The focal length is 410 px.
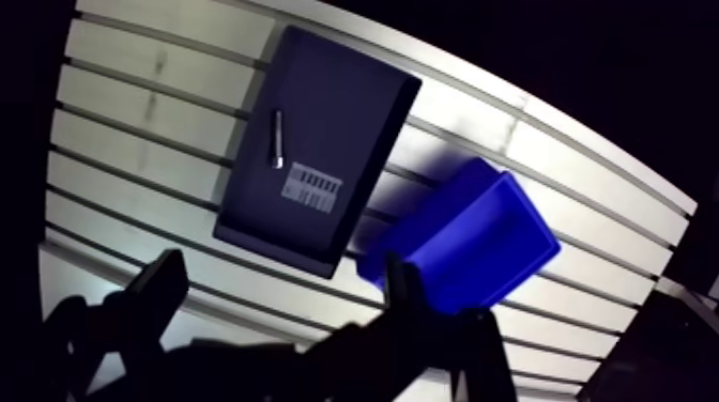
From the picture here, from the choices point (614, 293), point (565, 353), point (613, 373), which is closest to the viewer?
point (614, 293)

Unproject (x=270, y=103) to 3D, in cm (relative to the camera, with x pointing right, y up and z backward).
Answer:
(-7.7, 9.9, -35.7)

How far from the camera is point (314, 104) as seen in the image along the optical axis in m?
0.36

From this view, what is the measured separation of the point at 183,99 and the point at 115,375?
1.298 feet

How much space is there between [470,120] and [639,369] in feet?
7.64

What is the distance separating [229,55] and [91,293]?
32.8 cm

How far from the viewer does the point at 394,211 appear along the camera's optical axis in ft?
1.34

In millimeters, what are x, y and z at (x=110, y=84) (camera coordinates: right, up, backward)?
(-247, 129, -347)

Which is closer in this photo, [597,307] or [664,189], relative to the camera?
[664,189]

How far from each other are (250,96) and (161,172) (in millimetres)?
123

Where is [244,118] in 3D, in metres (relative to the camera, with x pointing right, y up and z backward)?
(-0.105, 0.089, -0.374)

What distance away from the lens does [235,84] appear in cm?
35.7

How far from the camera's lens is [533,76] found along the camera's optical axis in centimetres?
101.7

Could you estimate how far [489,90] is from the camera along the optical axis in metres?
0.37

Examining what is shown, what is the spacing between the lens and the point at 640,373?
72.35 inches

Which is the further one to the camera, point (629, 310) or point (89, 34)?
point (629, 310)

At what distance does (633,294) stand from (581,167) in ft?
0.75

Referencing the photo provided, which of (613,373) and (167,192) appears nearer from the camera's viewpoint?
(167,192)

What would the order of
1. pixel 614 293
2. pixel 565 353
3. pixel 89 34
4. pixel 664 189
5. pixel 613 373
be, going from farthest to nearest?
pixel 613 373, pixel 565 353, pixel 614 293, pixel 664 189, pixel 89 34

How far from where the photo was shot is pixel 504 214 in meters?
0.41

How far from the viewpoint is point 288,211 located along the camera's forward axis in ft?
1.30

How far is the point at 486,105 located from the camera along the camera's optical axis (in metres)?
0.37

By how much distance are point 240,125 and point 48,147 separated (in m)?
0.25
